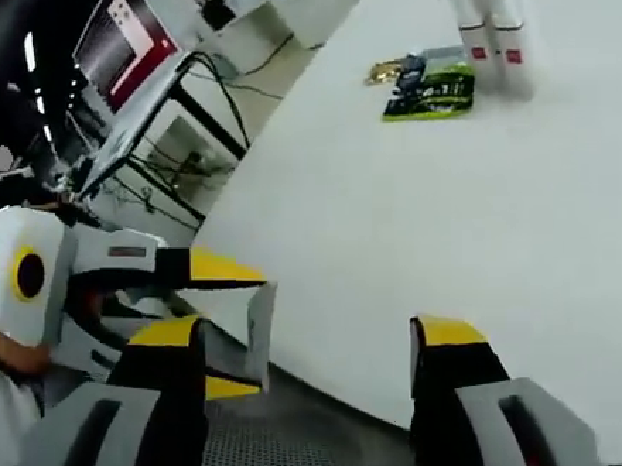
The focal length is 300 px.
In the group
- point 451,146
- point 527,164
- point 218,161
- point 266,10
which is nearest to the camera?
point 527,164

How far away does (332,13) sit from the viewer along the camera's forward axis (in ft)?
7.365

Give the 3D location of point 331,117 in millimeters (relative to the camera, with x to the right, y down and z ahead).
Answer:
(30, -162, 400)

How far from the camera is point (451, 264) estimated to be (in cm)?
20.8

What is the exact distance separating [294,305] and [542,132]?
28.2 cm

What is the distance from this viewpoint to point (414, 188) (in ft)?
0.861

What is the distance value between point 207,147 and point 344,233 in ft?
6.289

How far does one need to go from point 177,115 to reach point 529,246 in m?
1.956

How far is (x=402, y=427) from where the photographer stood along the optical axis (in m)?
0.165

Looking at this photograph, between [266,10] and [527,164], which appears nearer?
[527,164]

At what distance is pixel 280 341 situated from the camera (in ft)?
0.850

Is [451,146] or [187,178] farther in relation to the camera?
[187,178]

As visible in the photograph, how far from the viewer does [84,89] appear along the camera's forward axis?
367.3 cm

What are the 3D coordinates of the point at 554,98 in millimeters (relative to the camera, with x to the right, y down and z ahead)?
(250, -124, 204)

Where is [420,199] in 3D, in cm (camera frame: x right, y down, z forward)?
(9.7, -2.8, 25.2)

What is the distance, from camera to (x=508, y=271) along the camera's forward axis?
178 mm

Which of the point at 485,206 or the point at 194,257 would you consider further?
the point at 485,206

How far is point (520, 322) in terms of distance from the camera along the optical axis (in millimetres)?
156

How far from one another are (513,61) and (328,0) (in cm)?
274.0

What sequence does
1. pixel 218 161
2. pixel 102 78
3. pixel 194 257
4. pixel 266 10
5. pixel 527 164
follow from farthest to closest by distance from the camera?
pixel 266 10
pixel 218 161
pixel 102 78
pixel 527 164
pixel 194 257

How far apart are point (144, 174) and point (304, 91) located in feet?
3.861

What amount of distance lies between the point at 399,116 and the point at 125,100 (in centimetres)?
62.4

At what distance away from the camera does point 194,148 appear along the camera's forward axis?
2.039 m
